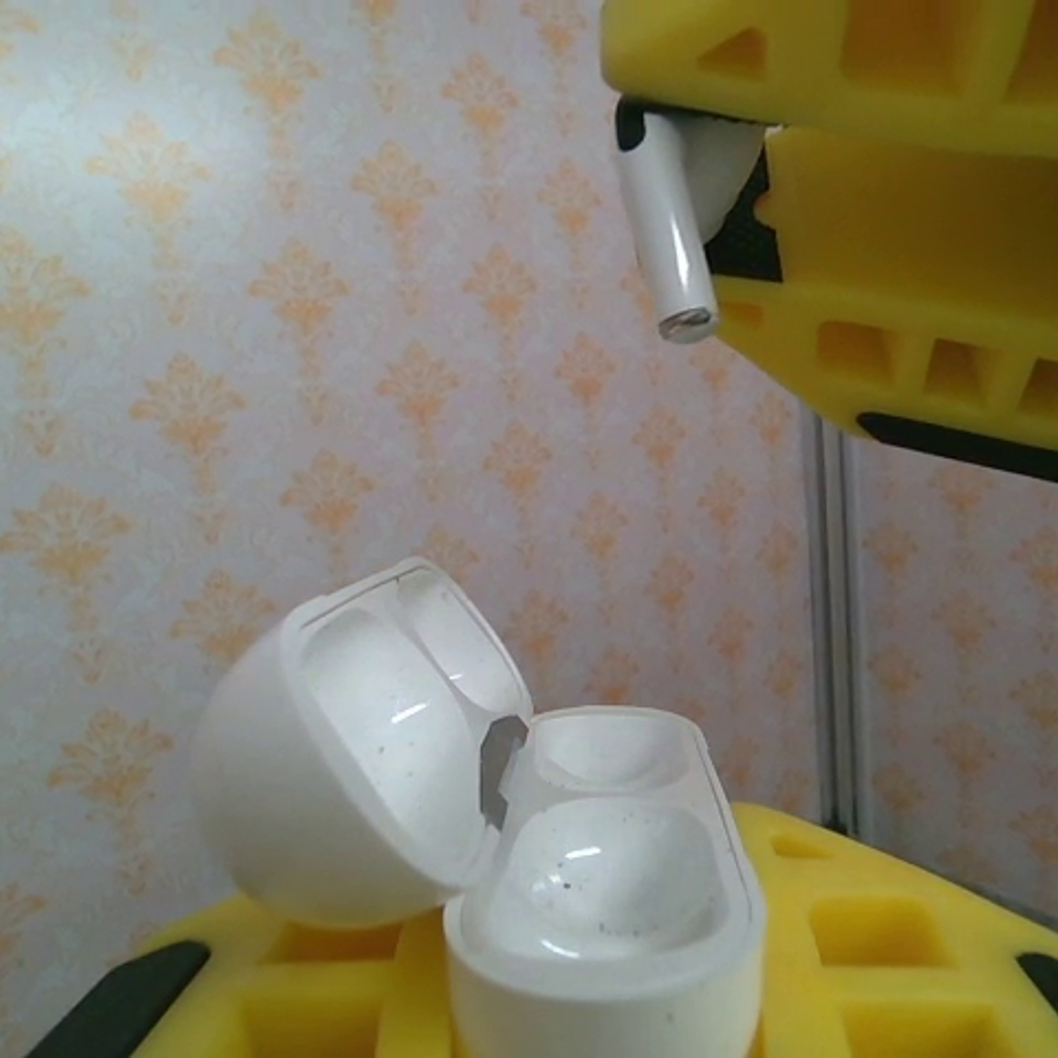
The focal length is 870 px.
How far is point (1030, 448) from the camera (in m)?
0.10
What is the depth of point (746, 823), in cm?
8.1
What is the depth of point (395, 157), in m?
0.54
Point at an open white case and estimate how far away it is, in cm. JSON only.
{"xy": [587, 871], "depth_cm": 6.0}
